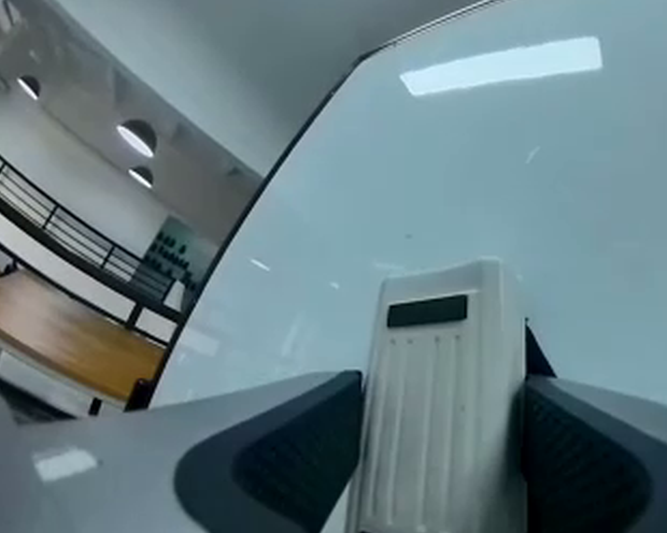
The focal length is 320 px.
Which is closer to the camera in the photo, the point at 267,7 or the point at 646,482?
the point at 646,482

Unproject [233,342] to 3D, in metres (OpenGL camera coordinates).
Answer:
(-0.083, -0.063, -0.280)

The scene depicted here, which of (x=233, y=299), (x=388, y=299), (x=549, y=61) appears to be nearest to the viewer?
(x=388, y=299)

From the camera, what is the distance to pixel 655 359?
7.0cm

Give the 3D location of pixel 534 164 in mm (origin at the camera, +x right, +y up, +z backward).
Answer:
(104, 53, -142)

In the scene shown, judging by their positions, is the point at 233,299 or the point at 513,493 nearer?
the point at 513,493

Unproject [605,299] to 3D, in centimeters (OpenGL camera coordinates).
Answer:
(9.5, -1.6, -9.1)

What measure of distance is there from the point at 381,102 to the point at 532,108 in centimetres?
19.8

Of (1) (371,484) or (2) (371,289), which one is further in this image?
(2) (371,289)

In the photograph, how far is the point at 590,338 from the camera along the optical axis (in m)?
0.090

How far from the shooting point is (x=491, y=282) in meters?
0.092

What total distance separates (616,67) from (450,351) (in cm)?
19.8

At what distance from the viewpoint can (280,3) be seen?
5.515 feet

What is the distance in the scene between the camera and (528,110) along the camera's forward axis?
16.3 cm

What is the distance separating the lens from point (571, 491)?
0.057m

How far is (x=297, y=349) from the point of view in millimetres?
213

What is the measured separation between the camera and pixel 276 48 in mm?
1977

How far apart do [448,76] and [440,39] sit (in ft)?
0.401

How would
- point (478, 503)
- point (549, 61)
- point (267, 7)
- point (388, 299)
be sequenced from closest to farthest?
point (478, 503), point (388, 299), point (549, 61), point (267, 7)

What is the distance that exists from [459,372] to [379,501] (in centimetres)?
4.5

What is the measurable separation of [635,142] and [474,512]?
16.3 centimetres

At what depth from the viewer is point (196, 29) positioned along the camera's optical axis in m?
1.941
